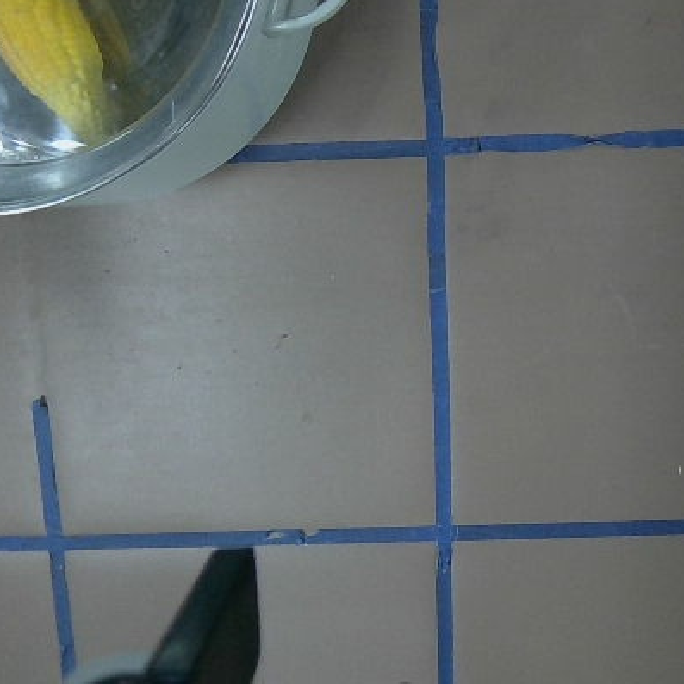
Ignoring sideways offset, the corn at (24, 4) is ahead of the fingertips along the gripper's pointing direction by 22 centimetres.
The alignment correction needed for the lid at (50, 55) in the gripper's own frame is 19 centimetres left and 13 centimetres up.
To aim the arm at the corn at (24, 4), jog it 20 centimetres left and 16 centimetres up.
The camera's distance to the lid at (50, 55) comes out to 37 centimetres.
